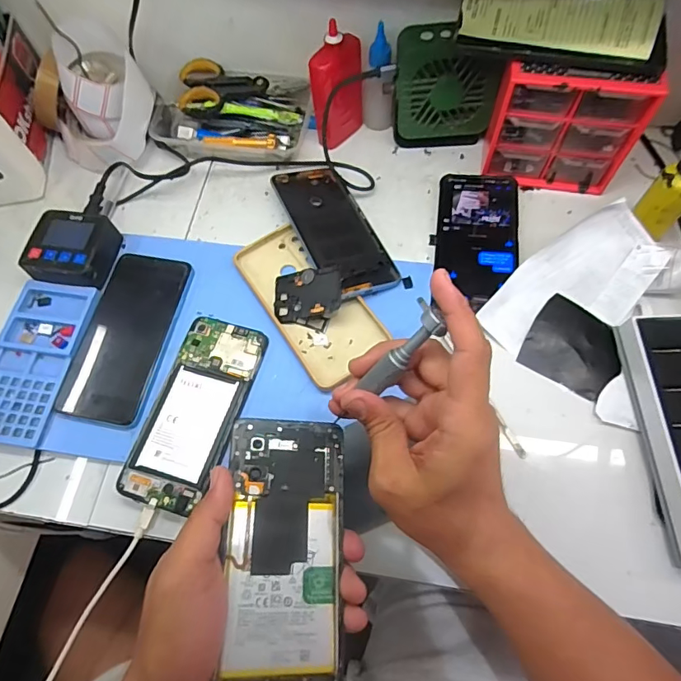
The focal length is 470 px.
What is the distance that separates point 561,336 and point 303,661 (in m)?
0.320

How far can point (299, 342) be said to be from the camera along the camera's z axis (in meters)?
0.423

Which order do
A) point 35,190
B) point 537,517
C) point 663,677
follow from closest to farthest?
1. point 663,677
2. point 537,517
3. point 35,190

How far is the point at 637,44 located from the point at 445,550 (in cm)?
41.4

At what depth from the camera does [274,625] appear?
0.903 ft

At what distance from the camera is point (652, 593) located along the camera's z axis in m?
0.347

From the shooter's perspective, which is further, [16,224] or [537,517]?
[16,224]

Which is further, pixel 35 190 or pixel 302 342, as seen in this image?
pixel 35 190

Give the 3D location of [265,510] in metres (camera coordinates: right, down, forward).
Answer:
(-0.048, 0.108, 0.300)

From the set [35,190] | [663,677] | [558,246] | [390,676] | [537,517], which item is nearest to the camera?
[663,677]

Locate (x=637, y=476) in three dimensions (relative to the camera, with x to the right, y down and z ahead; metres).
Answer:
(0.233, 0.106, 0.372)

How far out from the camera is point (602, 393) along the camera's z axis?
40.0cm

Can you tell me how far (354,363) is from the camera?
309 millimetres

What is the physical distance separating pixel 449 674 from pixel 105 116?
0.663m

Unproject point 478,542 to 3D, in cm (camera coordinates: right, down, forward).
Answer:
(7.7, 11.2, 26.4)

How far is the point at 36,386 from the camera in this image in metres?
0.411

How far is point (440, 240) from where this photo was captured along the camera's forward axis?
0.466 meters

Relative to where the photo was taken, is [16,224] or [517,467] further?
[16,224]

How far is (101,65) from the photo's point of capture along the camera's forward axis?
51.6 centimetres

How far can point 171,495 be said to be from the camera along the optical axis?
1.214 feet

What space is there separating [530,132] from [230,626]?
487mm

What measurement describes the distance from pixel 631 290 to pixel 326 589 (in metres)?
0.354

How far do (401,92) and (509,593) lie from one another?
17.24 inches
